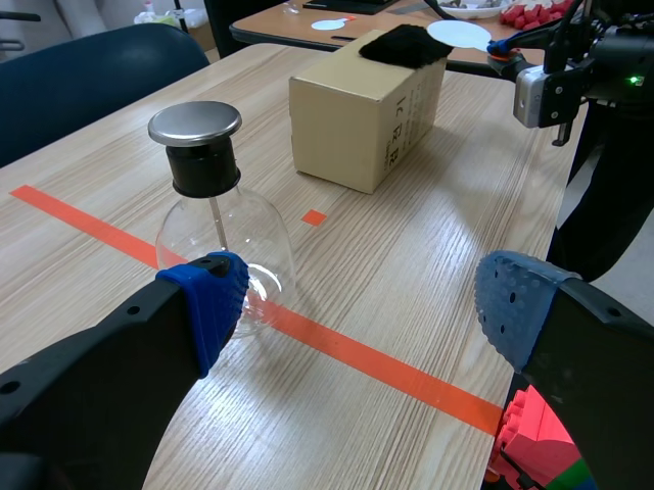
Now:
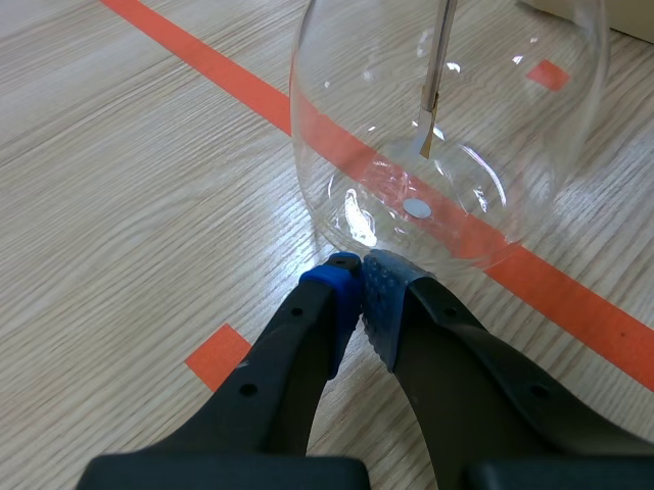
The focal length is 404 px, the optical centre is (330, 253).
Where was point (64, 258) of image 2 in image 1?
hidden
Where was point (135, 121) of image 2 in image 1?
[63, 280]
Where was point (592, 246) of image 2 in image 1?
[325, 304]
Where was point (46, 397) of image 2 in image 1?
hidden
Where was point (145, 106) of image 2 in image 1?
[68, 269]
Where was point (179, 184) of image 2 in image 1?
[100, 314]
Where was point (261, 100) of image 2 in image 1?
[146, 255]
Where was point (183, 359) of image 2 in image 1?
hidden
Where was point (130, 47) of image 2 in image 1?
[50, 230]
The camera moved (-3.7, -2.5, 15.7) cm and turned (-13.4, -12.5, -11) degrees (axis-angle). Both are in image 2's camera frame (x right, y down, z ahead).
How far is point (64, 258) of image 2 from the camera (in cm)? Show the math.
In image 1: hidden, so can't triangulate
Depth ≈ 17.4 cm
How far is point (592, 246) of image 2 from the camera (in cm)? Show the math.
In image 1: (325, 304)
Lens distortion: small
Corrected for the turn = (325, 304) rotated by (13.4, 12.5, 11) degrees = (413, 216)
Disparity in x = 413 - 592 = -179 px
Pixels from centre = 413 - 330 = 83 px
Depth = (focal length · move right - pixels from centre · move ahead) / disparity = (404 · (-3.7) - 83 · 15.7) / (-179) = (-1494.8 - 1303.1) / (-179) = -2797.9 / (-179) = 15.6 cm
